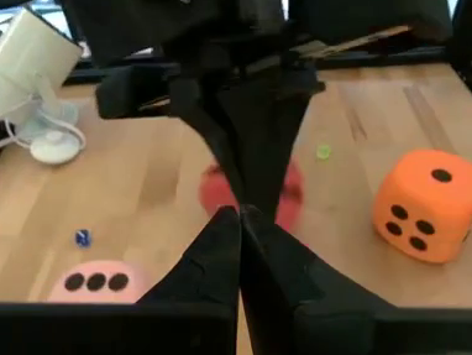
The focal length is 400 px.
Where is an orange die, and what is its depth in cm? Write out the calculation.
Location: (435, 188)
Edge pixels: (401, 250), (457, 156)
Size in the image = sqrt((457 - 401)^2 + (250 - 156)^2) = 109 px
True size ≈ 11.0 cm
Distance = focal length * true size / size in the image = 400 * 11.0 / 109 = 40.4 cm
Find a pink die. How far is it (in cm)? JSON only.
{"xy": [100, 281], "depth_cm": 34.6}
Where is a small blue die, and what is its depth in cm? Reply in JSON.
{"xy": [82, 235], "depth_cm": 46.7}
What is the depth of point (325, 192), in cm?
49.4
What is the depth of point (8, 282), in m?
0.443
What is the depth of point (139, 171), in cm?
55.7
